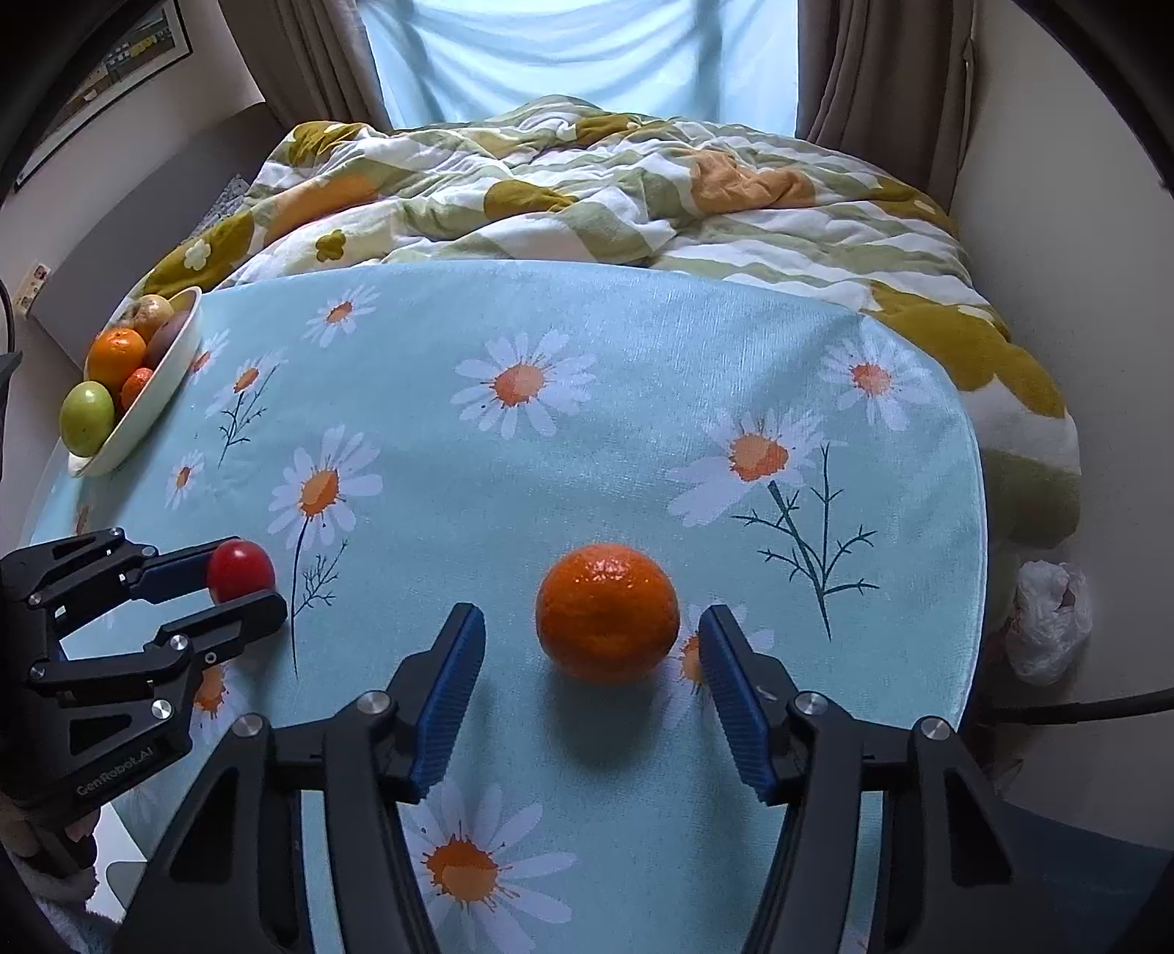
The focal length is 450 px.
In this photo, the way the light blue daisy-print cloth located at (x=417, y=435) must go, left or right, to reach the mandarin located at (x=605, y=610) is right.
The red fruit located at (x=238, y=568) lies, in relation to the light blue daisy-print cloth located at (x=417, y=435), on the left side of it in the image.
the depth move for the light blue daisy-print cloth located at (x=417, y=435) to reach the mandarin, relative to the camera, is closer
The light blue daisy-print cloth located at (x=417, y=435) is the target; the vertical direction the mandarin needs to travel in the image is up.
